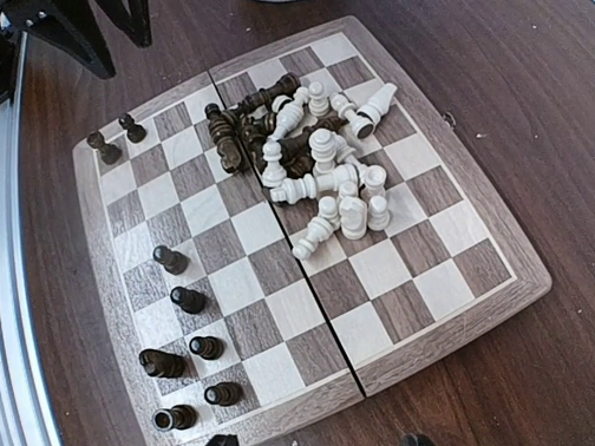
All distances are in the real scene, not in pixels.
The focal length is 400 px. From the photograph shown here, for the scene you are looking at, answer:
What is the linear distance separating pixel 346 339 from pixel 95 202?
222 mm

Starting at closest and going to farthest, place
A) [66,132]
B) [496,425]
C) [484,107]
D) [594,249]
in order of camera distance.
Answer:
[496,425] < [594,249] < [484,107] < [66,132]

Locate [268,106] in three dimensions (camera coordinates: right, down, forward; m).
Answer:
(-0.022, -0.088, 0.295)

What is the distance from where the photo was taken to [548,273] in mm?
228

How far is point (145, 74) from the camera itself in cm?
38.0

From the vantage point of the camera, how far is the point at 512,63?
32.6cm

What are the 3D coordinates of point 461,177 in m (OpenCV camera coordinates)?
(0.113, -0.032, 0.262)

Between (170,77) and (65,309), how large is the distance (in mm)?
240

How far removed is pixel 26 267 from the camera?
0.31m

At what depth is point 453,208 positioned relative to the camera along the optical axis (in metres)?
0.25

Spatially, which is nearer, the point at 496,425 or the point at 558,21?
the point at 496,425

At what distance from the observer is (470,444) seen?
0.709 ft

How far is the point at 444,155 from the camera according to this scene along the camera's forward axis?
270 mm

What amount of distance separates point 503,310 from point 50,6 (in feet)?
1.02

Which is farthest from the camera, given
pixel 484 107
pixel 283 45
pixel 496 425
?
pixel 283 45

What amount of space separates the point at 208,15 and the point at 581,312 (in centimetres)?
45.8

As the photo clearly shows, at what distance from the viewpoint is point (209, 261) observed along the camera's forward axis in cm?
26.3

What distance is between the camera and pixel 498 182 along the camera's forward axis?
282 millimetres

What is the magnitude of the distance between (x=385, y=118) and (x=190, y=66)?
20.7 centimetres

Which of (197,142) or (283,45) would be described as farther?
(283,45)

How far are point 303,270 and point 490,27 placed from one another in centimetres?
31.7

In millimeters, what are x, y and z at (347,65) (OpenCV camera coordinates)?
(41, -130, 313)

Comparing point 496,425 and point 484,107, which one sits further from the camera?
point 484,107
